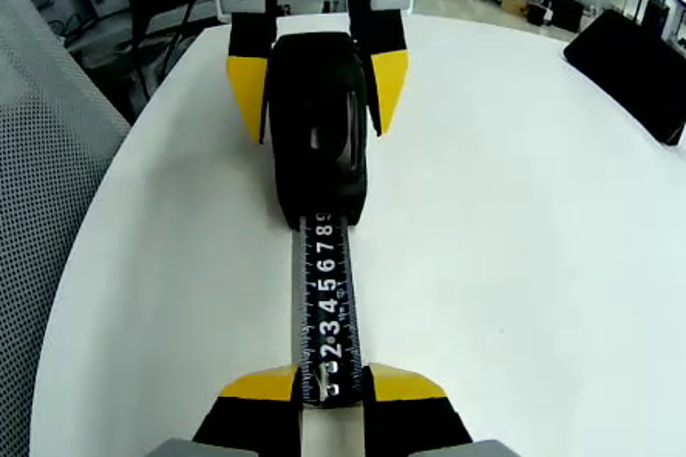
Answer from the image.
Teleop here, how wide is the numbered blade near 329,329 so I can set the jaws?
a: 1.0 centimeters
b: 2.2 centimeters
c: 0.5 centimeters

b

